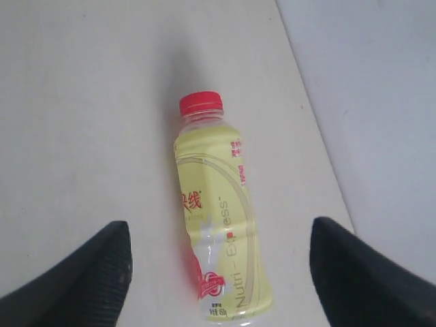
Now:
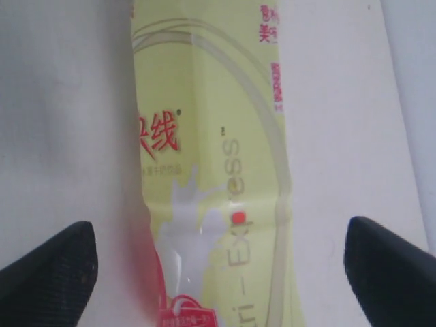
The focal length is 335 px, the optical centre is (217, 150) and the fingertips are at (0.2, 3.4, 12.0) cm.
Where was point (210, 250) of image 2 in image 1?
[218, 250]
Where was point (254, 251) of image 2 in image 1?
[238, 249]
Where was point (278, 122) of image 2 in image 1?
[244, 190]
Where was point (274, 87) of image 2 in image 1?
[240, 176]
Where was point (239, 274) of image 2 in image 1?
[232, 259]
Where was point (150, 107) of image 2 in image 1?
[186, 189]
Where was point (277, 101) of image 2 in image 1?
[242, 181]
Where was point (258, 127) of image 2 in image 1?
[234, 194]
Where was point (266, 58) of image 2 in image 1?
[235, 164]
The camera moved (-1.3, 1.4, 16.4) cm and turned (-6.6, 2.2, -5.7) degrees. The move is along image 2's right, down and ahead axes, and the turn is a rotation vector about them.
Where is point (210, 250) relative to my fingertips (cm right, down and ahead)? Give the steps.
Same point in image 1: (218, 250)
Lens distortion: small
With the camera's turn undone = (218, 250) rotated by (6.6, -2.2, 5.7) degrees = (197, 208)
Disparity in y = 208 − 250 = -42 px
Pixels from centre = 208 − 150 = 58 px
Depth = (focal length × move down − pixels from centre × move ahead) / disparity = (335 × 1.4 − 58 × 16.4) / (-42) = (469 − 951.2) / (-42) = -482.2 / (-42) = 11.5 cm
Right of the camera = (x − centre x) × depth / focal length = (210 − 217) × 11.5 / 335 = -0.2 cm
Down from the camera = (y − centre y) × depth / focal length = (250 − 150) × 11.5 / 335 = 3.4 cm
Offset = (right, down, depth) − fingertips = (-0.2, 3.4, 11.5) − (0.2, 3.4, 12.0) = (-0.4, 0.0, -0.5) cm
Would the fingertips close on that exact spot? yes
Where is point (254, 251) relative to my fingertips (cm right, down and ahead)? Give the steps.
Same point in image 1: (238, 249)
Lens distortion: small
With the camera's turn undone = (238, 249) rotated by (6.6, -2.2, 5.7) degrees = (217, 209)
Disparity in y = 209 − 251 = -42 px
Pixels from centre = 209 − 150 = 59 px
Depth = (focal length × move down − pixels from centre × move ahead) / disparity = (335 × 1.4 − 59 × 16.4) / (-42) = (469 − 967.6) / (-42) = -498.6 / (-42) = 11.9 cm
Right of the camera = (x − centre x) × depth / focal length = (254 − 217) × 11.9 / 335 = 1.3 cm
Down from the camera = (y − centre y) × depth / focal length = (251 − 150) × 11.9 / 335 = 3.6 cm
Offset = (right, down, depth) − fingertips = (1.3, 3.6, 11.9) − (0.2, 3.4, 12.0) = (1.1, 0.2, -0.1) cm
Would the fingertips close on that exact spot? yes
